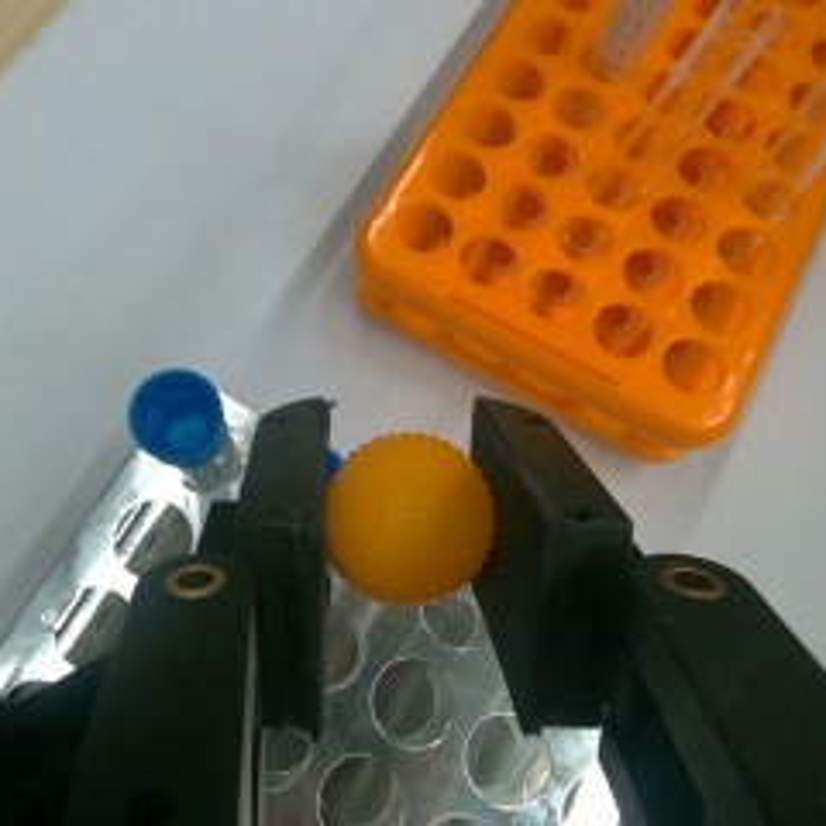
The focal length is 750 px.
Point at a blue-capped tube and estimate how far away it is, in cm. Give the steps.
Location: (177, 418)
Endpoints: (143, 448), (220, 420)
Apparent size = sqrt((220 - 143)^2 + (448 - 420)^2) = 82 px
Actual size: about 1.4 cm
Distance from the camera = focal length * actual size / apparent size = 750 * 1.4 / 82 = 12.8 cm
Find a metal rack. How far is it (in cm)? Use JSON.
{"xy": [411, 686], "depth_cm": 16.6}
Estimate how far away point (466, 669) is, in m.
0.168
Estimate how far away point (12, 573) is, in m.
0.245
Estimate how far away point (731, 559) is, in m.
0.249
